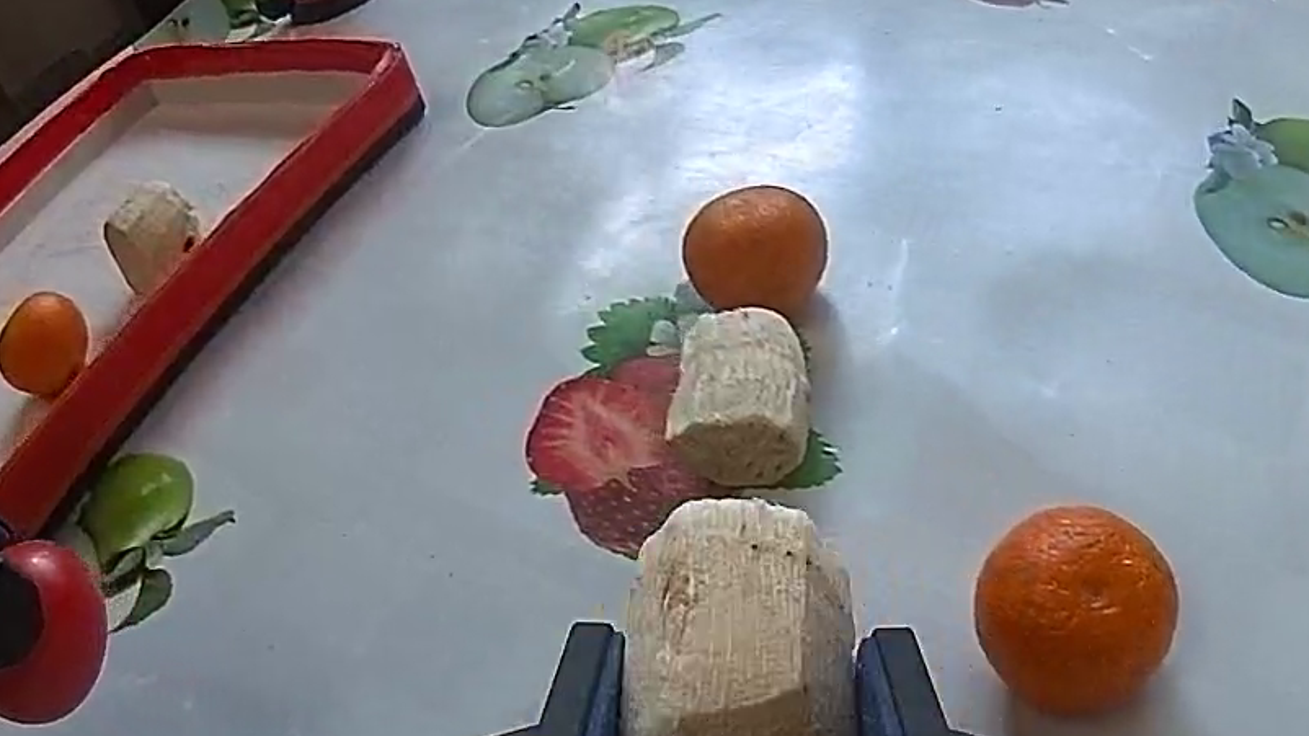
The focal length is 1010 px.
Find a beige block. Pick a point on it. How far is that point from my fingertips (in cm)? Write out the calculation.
Where the fingertips would meet: at (743, 673), depth ≈ 12.9 cm
Beige block: at (746, 661), depth ≈ 10.8 cm
Forward = object depth − fingertip depth = 10.8 − 12.9 = -2.1 cm
Right of the fingertips ≈ 0.0 cm
Down from the fingertips ≈ -0.7 cm
Total distance = √(forward² + right² + down²) = √((-2.1)² + 0.0² + (-0.7)²) = 2.2 cm
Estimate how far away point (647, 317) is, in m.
0.261
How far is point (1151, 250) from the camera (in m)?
0.248
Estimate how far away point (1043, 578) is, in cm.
16.0
